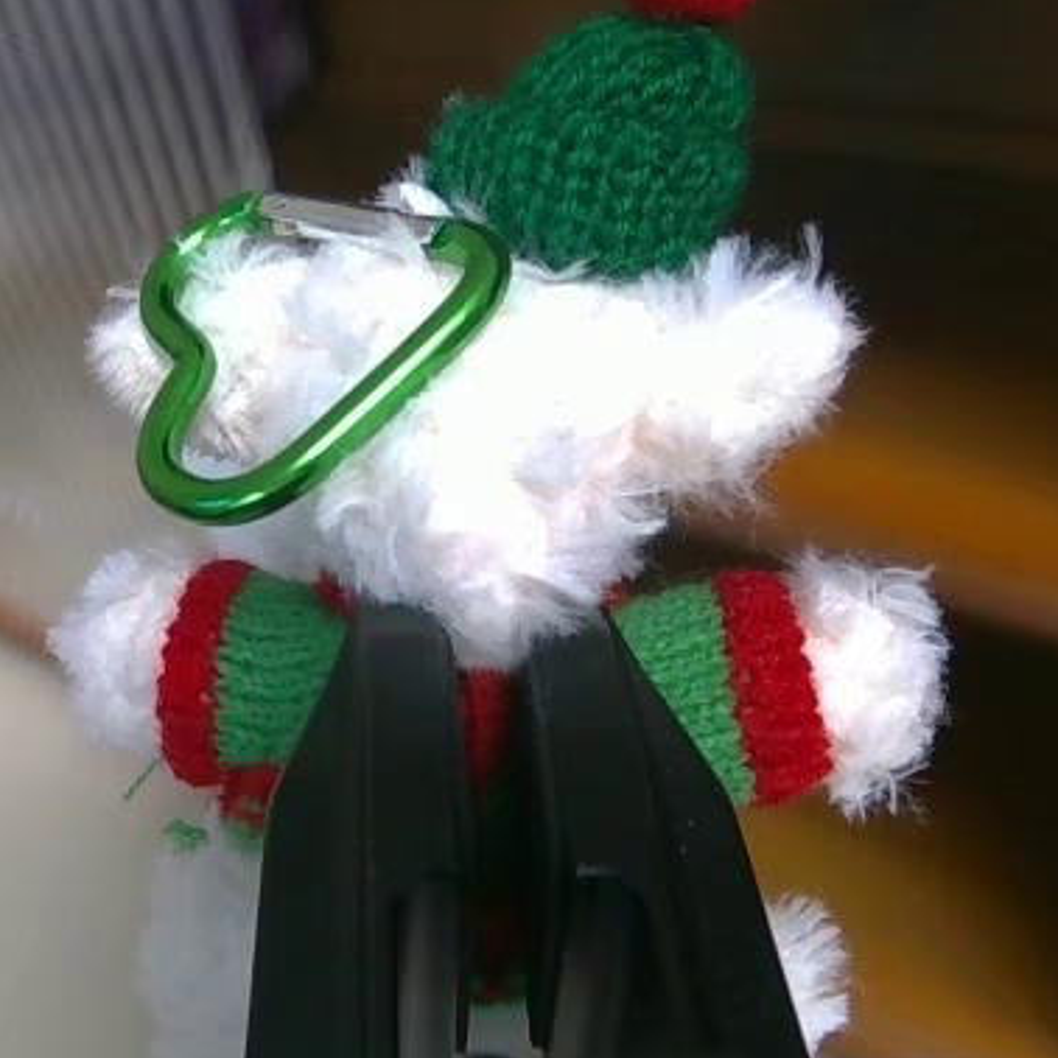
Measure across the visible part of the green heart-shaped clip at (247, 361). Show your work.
Actual span ≈ 3.5 cm
Edges: (138, 466), (399, 216)
Apparent span = √((399 - 138)² + (466 - 216)²) = 361 px
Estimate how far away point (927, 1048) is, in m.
0.27
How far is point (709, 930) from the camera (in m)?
0.07
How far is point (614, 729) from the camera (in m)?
0.08
